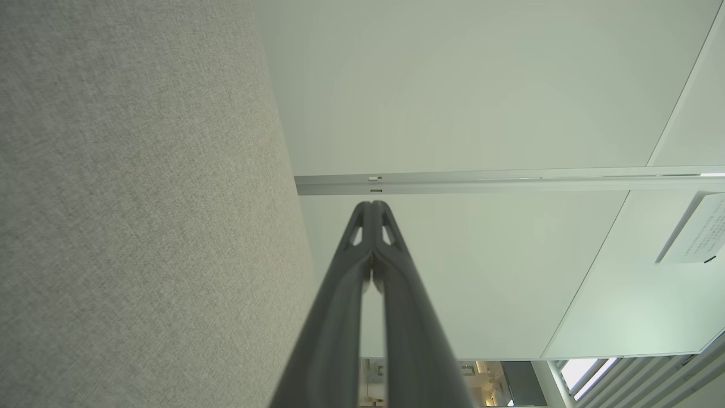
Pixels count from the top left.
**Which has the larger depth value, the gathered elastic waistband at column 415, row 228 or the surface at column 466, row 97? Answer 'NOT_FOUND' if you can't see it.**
NOT_FOUND

**Locate the grey fabric and estimate the distance from the camera (centimeters). Answer 'NOT_FOUND' if you can't see it.**
column 131, row 198, 15.6 centimeters

**How far into the scene is the surface at column 327, row 178, counting from the camera in centimeters?**
80.0

